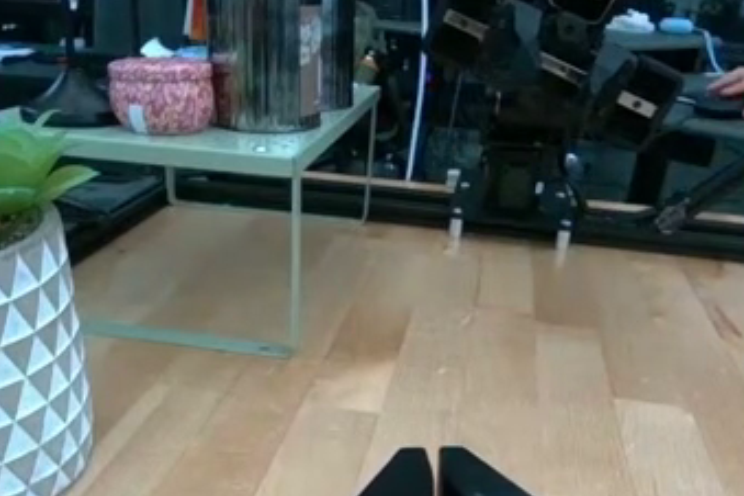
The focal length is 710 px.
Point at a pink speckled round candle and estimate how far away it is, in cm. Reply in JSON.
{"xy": [163, 86], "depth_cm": 41.5}
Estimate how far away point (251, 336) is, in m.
0.494
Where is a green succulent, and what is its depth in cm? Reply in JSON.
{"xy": [1, 156], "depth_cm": 27.4}
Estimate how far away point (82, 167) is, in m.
0.315
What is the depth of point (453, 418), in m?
0.413
